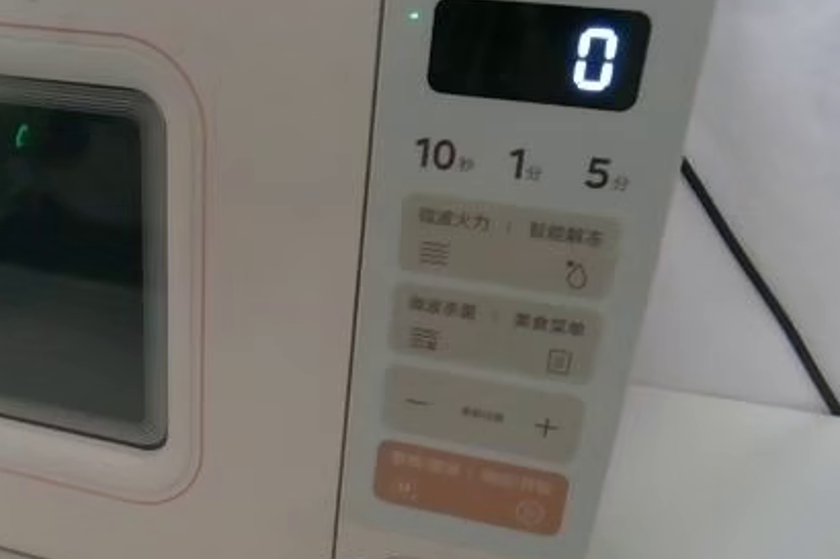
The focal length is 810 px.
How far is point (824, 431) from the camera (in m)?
0.47
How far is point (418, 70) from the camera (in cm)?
21.0
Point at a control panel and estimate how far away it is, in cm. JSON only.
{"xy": [515, 250], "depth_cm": 22.0}
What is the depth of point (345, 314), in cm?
24.1
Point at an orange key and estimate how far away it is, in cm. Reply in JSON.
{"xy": [478, 490], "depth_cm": 24.9}
